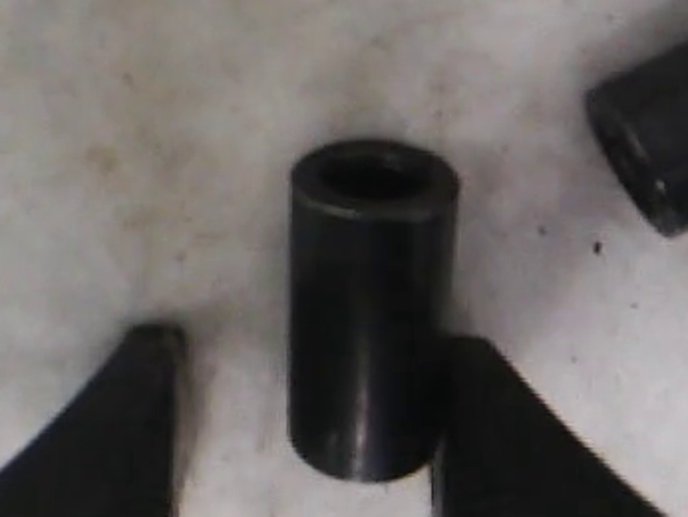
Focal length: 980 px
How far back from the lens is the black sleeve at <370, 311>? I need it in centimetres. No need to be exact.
10
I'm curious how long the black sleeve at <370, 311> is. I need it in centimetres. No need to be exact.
4
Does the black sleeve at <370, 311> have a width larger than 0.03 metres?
No
